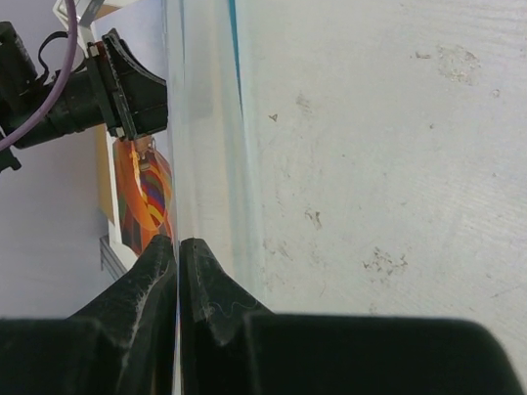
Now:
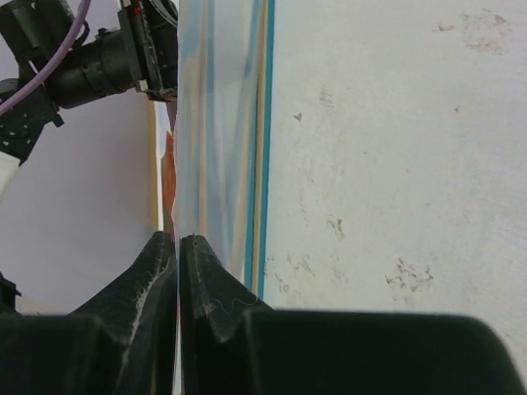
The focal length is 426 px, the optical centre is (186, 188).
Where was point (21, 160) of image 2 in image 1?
moved
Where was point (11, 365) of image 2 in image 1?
on the gripper
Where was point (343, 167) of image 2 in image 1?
[321, 167]
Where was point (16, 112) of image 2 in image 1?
moved
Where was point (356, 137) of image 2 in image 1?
[334, 141]
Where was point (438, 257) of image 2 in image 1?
[412, 247]
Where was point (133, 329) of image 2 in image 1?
on the gripper
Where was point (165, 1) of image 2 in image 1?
moved
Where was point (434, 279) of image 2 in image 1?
[408, 264]
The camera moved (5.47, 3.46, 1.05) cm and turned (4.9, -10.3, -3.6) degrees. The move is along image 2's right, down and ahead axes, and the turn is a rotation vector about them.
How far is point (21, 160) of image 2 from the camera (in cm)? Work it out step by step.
Match in image 1: it moved, so can't triangulate
Estimated depth: about 45.2 cm
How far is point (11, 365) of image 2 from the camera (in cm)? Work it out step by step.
Match in image 1: it moves with the camera, so can't triangulate
Estimated depth: about 3.1 cm
